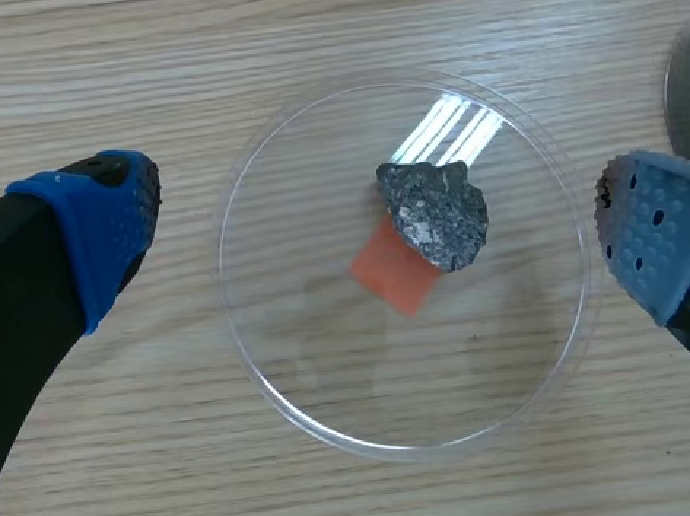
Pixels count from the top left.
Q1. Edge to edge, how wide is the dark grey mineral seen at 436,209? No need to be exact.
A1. roughly 2 cm

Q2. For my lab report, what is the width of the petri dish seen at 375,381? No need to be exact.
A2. roughly 9 cm

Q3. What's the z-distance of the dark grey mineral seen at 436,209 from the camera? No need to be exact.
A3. roughly 14 cm

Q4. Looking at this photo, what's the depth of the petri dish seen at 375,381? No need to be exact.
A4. roughly 14 cm

